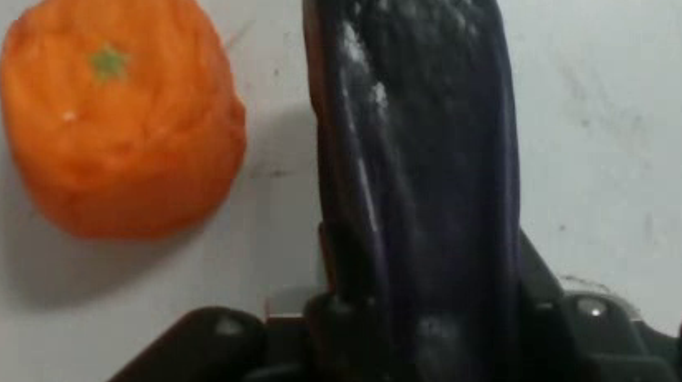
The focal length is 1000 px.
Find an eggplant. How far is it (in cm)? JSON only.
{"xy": [406, 42], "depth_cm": 16.6}
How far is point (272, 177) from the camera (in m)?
0.264
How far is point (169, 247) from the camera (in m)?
0.259
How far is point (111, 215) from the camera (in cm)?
23.0
